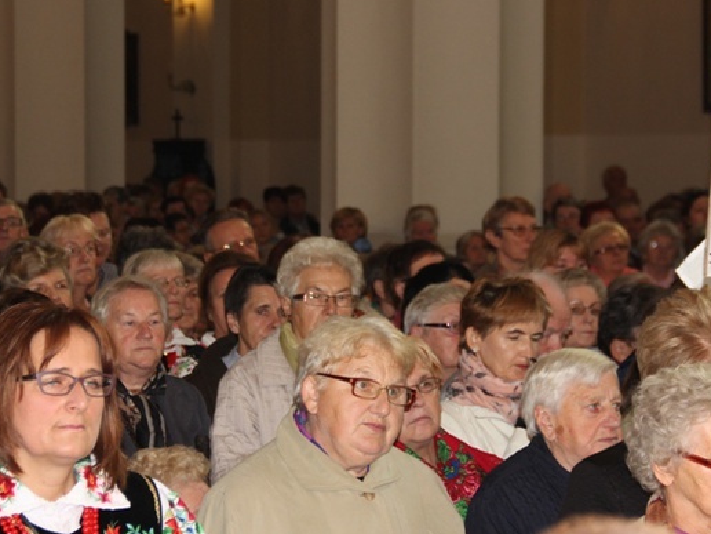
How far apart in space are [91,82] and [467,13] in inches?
209

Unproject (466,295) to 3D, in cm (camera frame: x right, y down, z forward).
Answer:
(41, 11, 578)

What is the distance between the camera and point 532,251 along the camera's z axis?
8627 mm

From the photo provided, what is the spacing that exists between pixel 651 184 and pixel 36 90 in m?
8.80

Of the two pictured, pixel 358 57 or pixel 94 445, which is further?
pixel 358 57

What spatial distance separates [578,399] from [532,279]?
2.22m

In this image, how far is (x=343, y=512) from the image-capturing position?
400 centimetres

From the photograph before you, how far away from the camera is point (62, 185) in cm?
1440

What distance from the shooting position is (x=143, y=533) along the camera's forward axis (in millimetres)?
3279

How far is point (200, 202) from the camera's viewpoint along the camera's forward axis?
14.9 meters

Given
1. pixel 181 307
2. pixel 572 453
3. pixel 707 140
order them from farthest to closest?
pixel 707 140
pixel 181 307
pixel 572 453

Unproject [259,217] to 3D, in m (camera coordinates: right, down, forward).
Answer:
(-0.78, -0.40, 12.77)

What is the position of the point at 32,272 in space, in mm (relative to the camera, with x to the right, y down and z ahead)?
(-1369, 23, 6625)

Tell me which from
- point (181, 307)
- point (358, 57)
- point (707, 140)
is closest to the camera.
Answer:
point (181, 307)

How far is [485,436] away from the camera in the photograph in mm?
5517

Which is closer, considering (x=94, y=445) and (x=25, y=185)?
(x=94, y=445)

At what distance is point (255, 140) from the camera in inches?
896

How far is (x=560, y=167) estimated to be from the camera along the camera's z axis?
21.3 m

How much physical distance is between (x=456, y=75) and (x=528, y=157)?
166 cm

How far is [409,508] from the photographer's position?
415cm

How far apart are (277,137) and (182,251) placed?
1415 cm

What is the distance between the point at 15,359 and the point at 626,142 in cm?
1794
